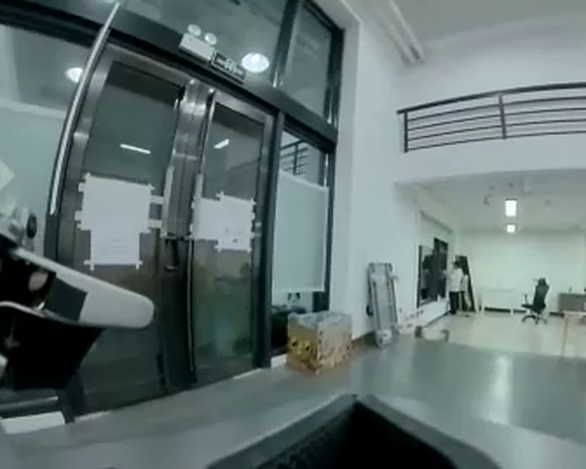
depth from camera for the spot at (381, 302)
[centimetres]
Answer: 331.2 centimetres.
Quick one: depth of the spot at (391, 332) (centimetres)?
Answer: 333.3 centimetres.
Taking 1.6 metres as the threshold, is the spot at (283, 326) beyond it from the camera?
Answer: Yes.
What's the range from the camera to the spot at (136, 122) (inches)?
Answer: 71.0 inches.
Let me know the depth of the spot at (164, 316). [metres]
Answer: 1.888 metres.
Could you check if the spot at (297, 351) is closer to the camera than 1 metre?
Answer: No.
